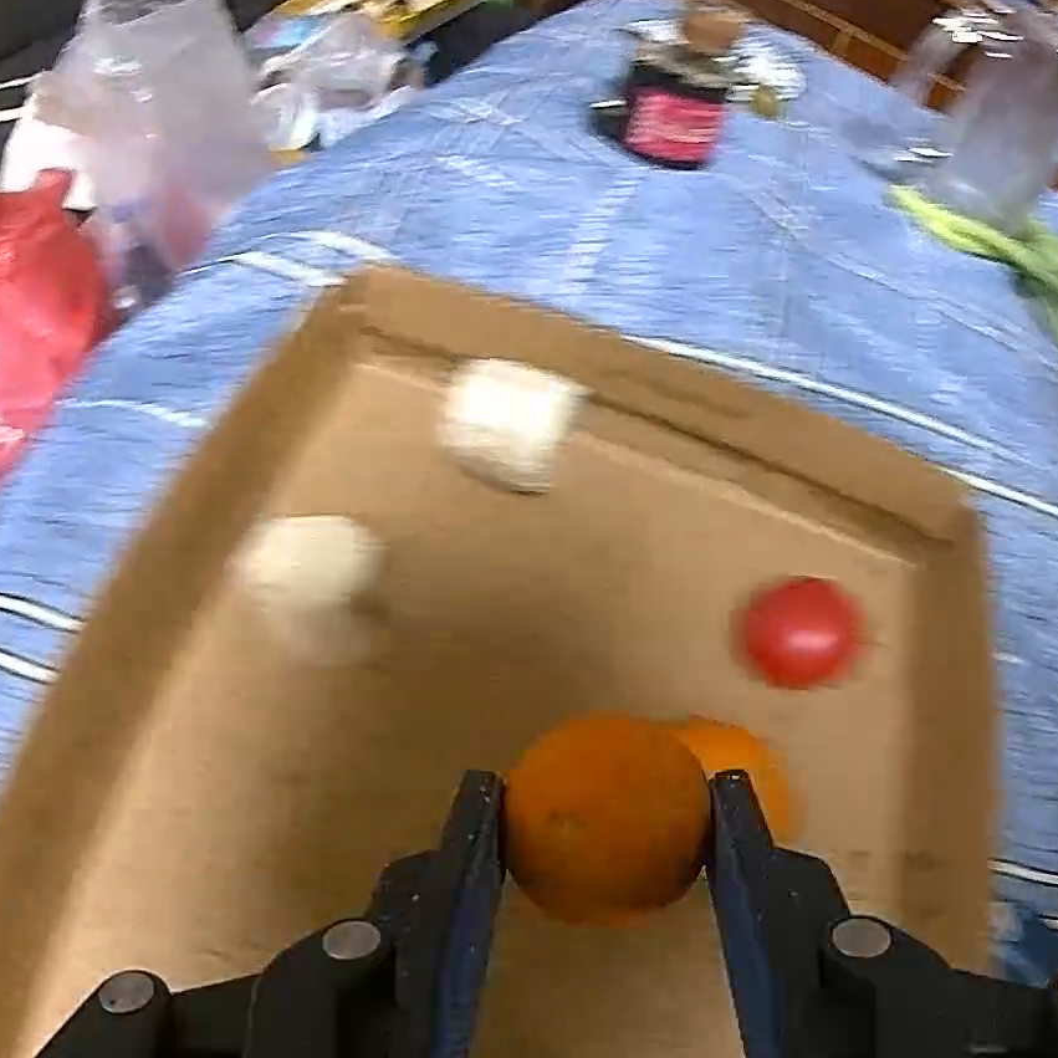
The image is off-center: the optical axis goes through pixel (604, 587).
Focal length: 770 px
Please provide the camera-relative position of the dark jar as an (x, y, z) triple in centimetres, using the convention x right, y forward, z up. 3.1, 31.0, 22.8
